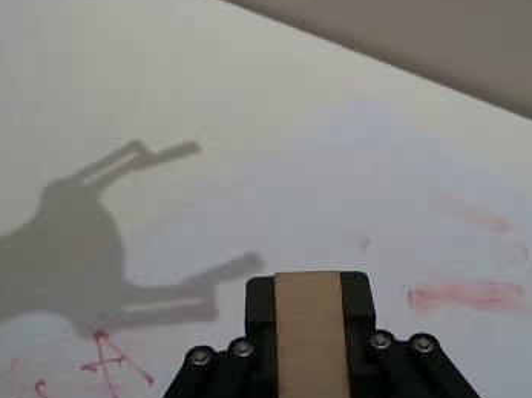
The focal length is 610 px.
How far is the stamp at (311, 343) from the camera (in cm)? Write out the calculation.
True size: about 1.6 cm
Edge pixels: (278, 345), (345, 342)
Size in pixels = sqrt((345 - 278)^2 + (345 - 342)^2) = 67 px
Distance from the camera = focal length * true size / size in pixels = 610 * 1.6 / 67 = 14.6 cm
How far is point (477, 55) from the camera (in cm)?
39.0
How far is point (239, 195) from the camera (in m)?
0.329
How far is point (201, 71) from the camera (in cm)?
40.7
